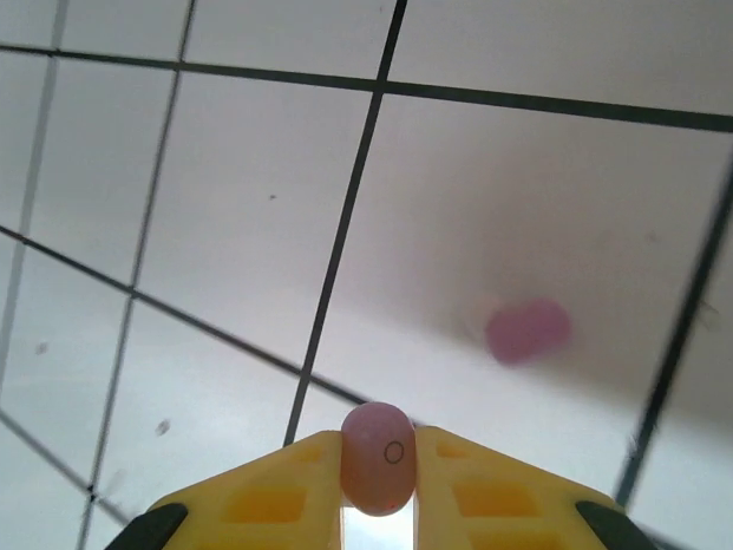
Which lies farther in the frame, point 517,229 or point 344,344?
point 344,344

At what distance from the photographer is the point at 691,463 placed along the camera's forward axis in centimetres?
10.8

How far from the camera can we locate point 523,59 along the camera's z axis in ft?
0.427

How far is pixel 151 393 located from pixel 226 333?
0.052 meters

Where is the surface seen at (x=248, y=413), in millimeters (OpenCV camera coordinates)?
(-44, 52, 174)

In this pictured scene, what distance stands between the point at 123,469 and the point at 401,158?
7.26 inches

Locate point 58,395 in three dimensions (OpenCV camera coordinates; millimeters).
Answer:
(-157, 62, 235)

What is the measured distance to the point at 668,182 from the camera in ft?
0.369

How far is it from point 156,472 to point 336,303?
0.117 metres

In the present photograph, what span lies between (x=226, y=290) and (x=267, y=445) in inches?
2.37

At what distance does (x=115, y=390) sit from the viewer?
213 mm

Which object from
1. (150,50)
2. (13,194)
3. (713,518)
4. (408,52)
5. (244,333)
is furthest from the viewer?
(13,194)

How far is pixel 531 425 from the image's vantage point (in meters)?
0.126

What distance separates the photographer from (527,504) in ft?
0.217

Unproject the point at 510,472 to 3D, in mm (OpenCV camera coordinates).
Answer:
(22, 30, 70)

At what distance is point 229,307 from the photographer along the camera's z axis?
18.0 centimetres

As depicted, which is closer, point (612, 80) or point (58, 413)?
point (612, 80)

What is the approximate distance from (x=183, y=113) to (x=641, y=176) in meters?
0.172

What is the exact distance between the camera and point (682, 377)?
0.110m

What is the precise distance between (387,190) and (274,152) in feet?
0.163

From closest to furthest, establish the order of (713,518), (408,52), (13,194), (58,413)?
1. (713,518)
2. (408,52)
3. (58,413)
4. (13,194)

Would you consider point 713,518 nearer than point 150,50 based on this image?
Yes

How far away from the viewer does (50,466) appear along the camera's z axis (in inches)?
9.32
